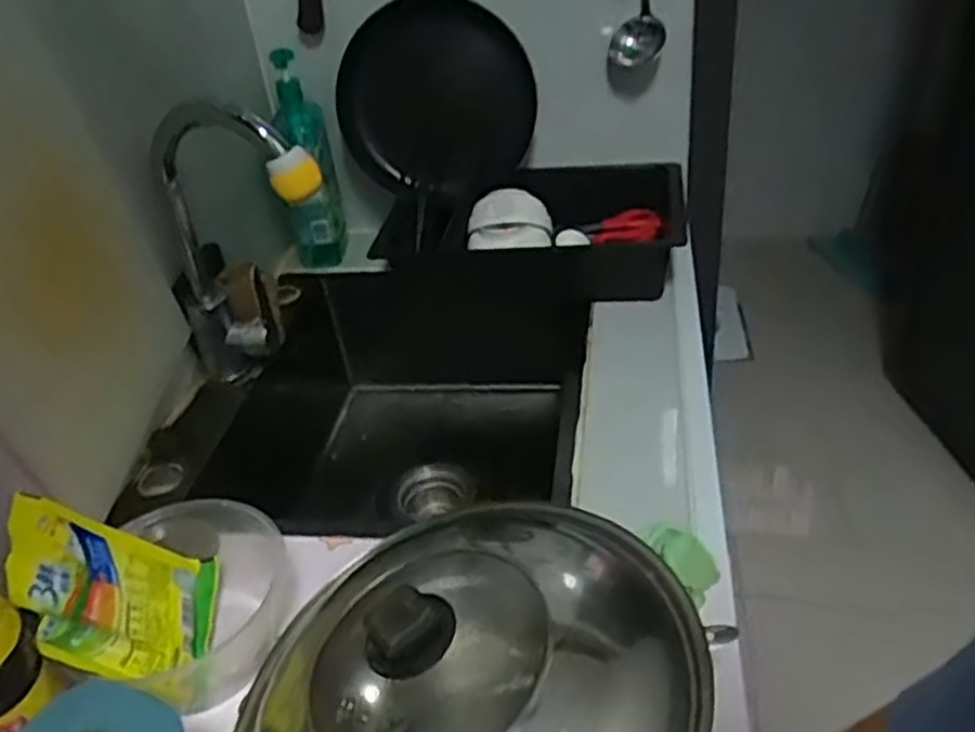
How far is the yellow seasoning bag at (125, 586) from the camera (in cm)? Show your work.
Opposite edges: (5, 562), (212, 635)
Physical size ≈ 15.7 cm
Apparent size = √((212 - 5)² + (635 - 562)²) = 219 px
Focal length ≈ 830 px
Depth = focal length · physical size / apparent size = 830 · 15.7 / 219 = 59.5 cm
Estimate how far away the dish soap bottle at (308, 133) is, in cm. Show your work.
Opposite edges: (285, 47), (325, 268)
Physical size ≈ 28.7 cm
Apparent size = √((325 - 285)² + (268 - 47)²) = 225 px
Depth = focal length · physical size / apparent size = 830 · 28.7 / 225 = 105.9 cm
